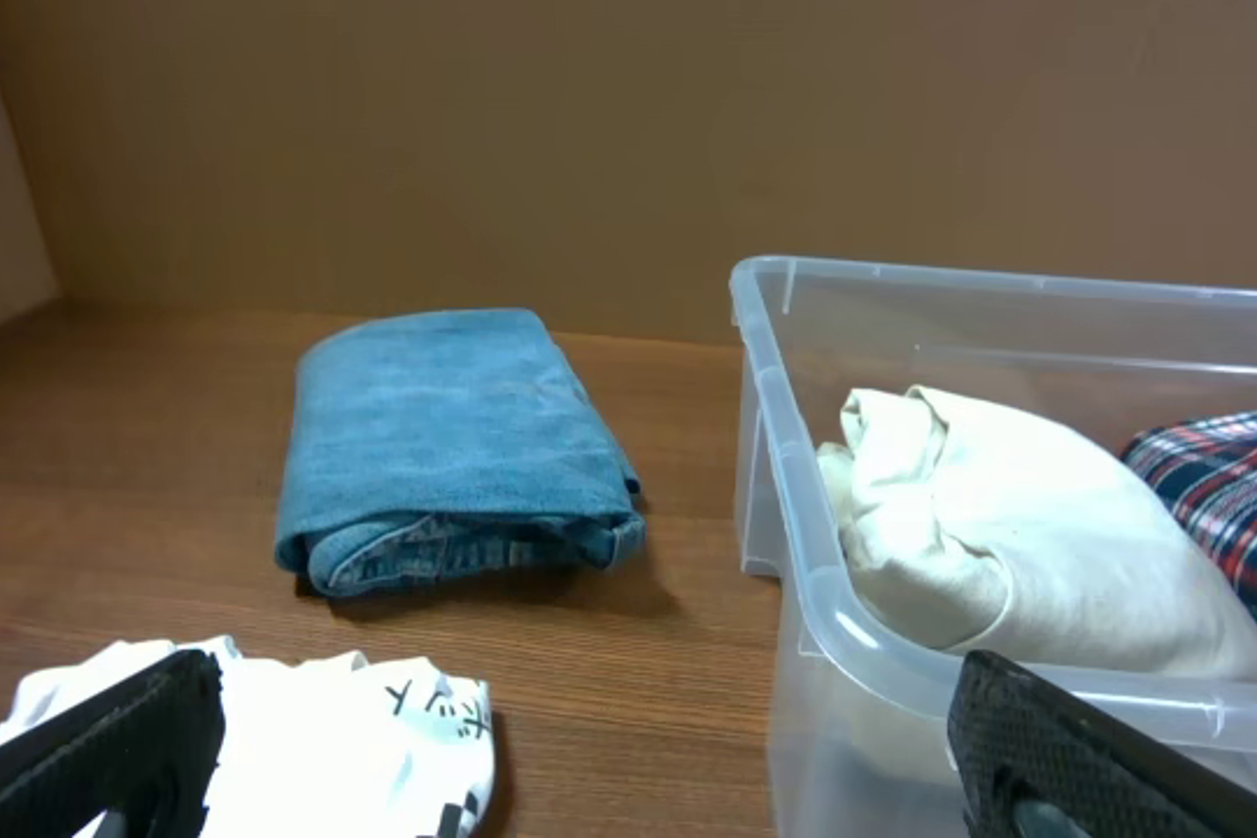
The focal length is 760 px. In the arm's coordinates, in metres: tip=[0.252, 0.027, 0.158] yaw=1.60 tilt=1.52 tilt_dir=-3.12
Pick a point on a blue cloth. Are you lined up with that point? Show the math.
Blue cloth: at (459, 473)
Spot straight below the gripper: below the picture
Offset right in the picture ≈ -0.056 m
Offset up in the picture ≈ 0.230 m
Picture right, in the arm's axes = (cos(yaw), sin(yaw)) = (cos(1.60), sin(1.60)) = (-0.029, 1.000)
Picture up, in the arm's axes = (-sin(yaw), cos(yaw)) = (-1.000, -0.029)
Move = offset right × picture right + offset up × picture up = -0.056 × (-0.029, 1.000) + 0.230 × (-1.000, -0.029) = (-0.228, -0.063) m
New position = tip + move = (0.252, 0.027) + (-0.228, -0.063) = (0.024, -0.036) m
Length of the move = √((-0.228)² + (-0.063)²) = 0.237 m
Lined up (within 0.02 m)? 0.237 ≥ 0.02, so no
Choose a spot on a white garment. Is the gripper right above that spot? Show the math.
White garment: at (354, 755)
Spot straight below the gripper: below the picture
Offset right in the picture ≈ -0.069 m
Offset up in the picture ≈ 0.093 m
Picture right, in the arm's axes = (cos(yaw), sin(yaw)) = (cos(1.60), sin(1.60)) = (-0.029, 1.000)
Picture up, in the arm's axes = (-sin(yaw), cos(yaw)) = (-1.000, -0.029)
Move = offset right × picture right + offset up × picture up = -0.069 × (-0.029, 1.000) + 0.093 × (-1.000, -0.029) = (-0.091, -0.072) m
New position = tip + move = (0.252, 0.027) + (-0.091, -0.072) = (0.161, -0.045) m
Length of the move = √((-0.091)² + (-0.072)²) = 0.116 m
Lined up (within 0.02 m)? 0.116 ≥ 0.02, so no
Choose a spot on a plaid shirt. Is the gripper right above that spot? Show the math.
Plaid shirt: at (1239, 469)
Spot straight below the gripper: below the picture
Offset right in the picture ≈ 0.302 m
Offset up in the picture ≈ 0.221 m
Picture right, in the arm's axes = (cos(yaw), sin(yaw)) = (cos(1.60), sin(1.60)) = (-0.029, 1.000)
Picture up, in the arm's axes = (-sin(yaw), cos(yaw)) = (-1.000, -0.029)
Move = offset right × picture right + offset up × picture up = 0.302 × (-0.029, 1.000) + 0.221 × (-1.000, -0.029) = (-0.230, 0.296) m
New position = tip + move = (0.252, 0.027) + (-0.230, 0.296) = (0.022, 0.323) m
Length of the move = √((-0.230)² + 0.296²) = 0.375 m
Lined up (within 0.02 m)? 0.375 ≥ 0.02, so no
